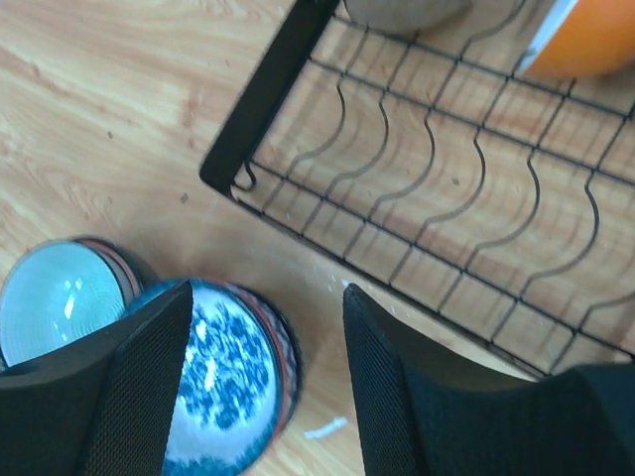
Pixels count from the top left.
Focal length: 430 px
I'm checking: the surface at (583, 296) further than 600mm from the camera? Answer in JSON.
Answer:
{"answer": false}
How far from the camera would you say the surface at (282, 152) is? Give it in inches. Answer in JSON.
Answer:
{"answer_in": 13.7}
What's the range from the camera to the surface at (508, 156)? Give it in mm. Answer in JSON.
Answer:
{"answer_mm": 304}
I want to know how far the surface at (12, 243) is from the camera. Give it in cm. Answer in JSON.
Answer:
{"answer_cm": 41.6}
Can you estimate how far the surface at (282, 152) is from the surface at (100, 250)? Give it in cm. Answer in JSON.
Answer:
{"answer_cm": 15.9}
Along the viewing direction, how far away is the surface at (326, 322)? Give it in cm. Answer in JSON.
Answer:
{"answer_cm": 32.2}
